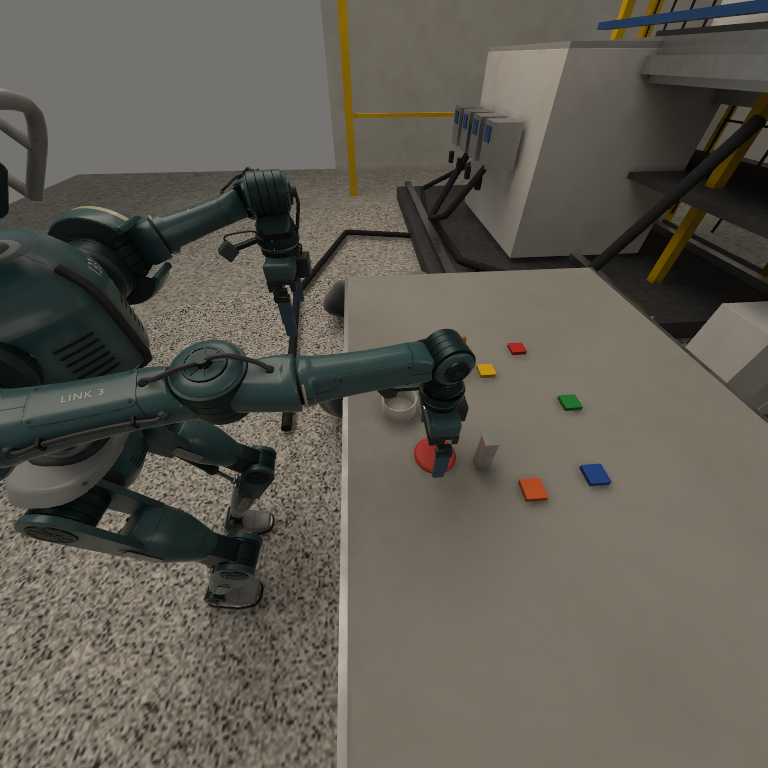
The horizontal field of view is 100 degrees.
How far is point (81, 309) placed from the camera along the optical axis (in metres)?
0.45

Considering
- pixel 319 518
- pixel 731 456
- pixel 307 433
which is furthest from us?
pixel 307 433

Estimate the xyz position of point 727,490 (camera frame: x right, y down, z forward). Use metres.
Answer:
(0.636, 0.197, 0.596)

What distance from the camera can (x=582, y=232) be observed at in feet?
8.74

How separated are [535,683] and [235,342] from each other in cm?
234.8

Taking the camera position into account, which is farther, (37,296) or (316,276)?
(316,276)

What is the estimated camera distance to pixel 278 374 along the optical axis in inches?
14.87

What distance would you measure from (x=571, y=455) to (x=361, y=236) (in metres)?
3.54

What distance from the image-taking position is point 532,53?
7.408 feet

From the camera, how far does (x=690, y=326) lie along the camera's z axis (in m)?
2.20

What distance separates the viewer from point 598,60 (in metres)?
1.93

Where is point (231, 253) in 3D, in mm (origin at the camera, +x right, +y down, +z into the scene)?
(-248, -212, 523)

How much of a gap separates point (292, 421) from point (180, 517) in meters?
1.03

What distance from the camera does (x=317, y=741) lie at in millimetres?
949

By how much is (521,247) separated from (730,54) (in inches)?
52.84

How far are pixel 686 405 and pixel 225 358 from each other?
95.7cm

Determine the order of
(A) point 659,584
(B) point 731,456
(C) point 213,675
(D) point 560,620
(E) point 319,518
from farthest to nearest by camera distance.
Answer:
1. (E) point 319,518
2. (C) point 213,675
3. (B) point 731,456
4. (A) point 659,584
5. (D) point 560,620

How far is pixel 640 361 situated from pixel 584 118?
7.274ft

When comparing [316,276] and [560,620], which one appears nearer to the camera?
[560,620]

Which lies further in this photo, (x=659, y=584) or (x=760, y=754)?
(x=659, y=584)

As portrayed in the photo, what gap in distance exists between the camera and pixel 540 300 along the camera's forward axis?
1.06 metres

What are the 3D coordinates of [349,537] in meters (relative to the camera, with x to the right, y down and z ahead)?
(-0.058, 0.257, 0.540)

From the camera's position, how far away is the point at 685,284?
8.271ft
